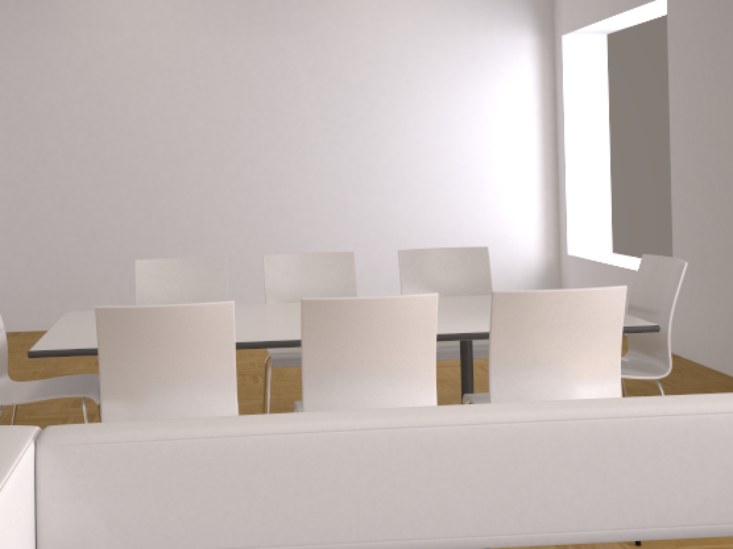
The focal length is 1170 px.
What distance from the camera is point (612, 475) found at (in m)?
2.44

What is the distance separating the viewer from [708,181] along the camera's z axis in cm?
760

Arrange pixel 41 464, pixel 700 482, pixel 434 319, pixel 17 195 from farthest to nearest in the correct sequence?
pixel 17 195
pixel 434 319
pixel 700 482
pixel 41 464

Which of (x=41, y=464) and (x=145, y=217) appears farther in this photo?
(x=145, y=217)

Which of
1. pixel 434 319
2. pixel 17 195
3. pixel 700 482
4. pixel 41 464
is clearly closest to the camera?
pixel 41 464

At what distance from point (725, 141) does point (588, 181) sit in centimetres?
319

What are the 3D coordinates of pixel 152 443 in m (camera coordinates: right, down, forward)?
(-0.43, 0.34, 2.34)

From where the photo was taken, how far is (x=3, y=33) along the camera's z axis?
9.90 m

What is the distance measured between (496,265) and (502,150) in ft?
3.39

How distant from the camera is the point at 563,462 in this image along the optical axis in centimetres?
243

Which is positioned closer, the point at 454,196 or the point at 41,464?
the point at 41,464

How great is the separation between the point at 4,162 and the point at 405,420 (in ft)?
27.4

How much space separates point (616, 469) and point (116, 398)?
208 centimetres

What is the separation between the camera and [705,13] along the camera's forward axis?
748 cm

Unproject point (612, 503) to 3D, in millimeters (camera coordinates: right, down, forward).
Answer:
(490, 458, 2438)

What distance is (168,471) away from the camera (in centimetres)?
233

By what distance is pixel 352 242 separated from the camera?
10495 millimetres

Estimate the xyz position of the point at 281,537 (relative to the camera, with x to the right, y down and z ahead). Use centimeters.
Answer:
(-17, 52, 235)

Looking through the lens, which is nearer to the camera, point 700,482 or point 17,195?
point 700,482

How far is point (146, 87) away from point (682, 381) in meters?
5.26

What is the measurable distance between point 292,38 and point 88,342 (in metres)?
6.27

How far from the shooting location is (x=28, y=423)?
6.42 m

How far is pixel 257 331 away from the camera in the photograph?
469 cm
